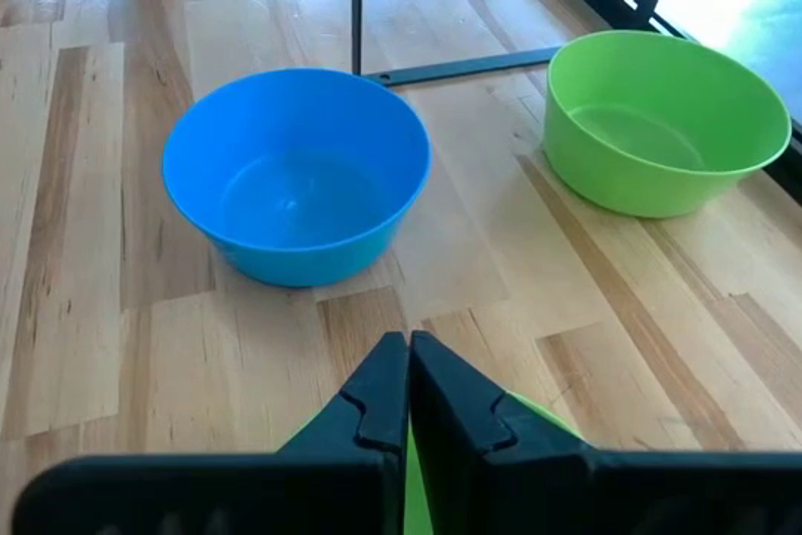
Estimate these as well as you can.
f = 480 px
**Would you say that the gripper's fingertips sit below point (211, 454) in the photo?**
No.

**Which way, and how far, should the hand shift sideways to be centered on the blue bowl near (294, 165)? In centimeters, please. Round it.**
5 centimeters left or so.

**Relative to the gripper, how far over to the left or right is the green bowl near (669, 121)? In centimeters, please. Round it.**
Something like 18 centimeters right.

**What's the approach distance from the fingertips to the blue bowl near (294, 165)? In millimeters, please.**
179 millimeters.

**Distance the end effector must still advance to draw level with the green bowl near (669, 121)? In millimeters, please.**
I'd say 215 millimeters.

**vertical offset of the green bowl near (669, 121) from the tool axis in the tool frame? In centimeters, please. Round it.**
The gripper should go 4 centimeters up.

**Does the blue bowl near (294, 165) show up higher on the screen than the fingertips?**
Yes.

